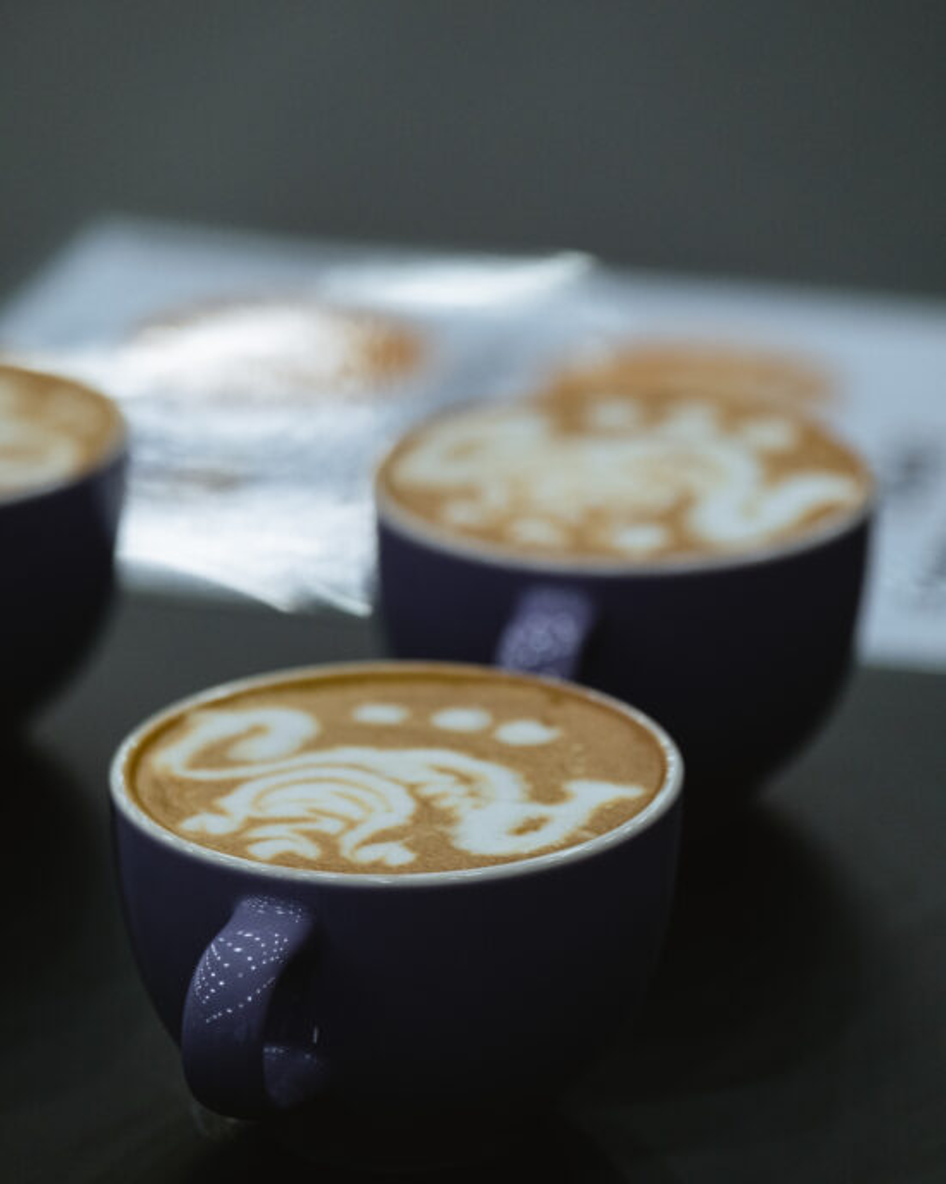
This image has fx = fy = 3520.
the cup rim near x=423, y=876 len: 108 millimetres
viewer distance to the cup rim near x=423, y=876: 641 millimetres
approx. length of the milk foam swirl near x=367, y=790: 94 millimetres
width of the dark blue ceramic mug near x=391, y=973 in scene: 94 millimetres
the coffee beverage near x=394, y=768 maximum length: 107 millimetres
